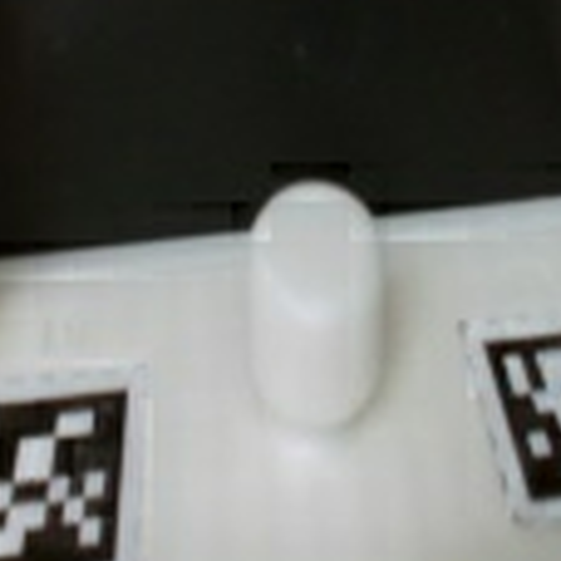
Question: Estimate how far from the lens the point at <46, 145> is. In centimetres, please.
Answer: The camera is separated from the point at <46, 145> by 12.7 cm.

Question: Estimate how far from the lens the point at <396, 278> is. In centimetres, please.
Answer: The camera is separated from the point at <396, 278> by 13.1 cm.

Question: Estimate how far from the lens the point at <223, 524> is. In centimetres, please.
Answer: The camera is separated from the point at <223, 524> by 10.7 cm.

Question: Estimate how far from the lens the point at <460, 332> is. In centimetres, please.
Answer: The camera is separated from the point at <460, 332> by 12.5 cm.

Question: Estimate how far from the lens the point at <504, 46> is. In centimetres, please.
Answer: The camera is separated from the point at <504, 46> by 13.0 cm.

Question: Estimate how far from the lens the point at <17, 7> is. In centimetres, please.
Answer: The camera is separated from the point at <17, 7> by 11.9 cm.

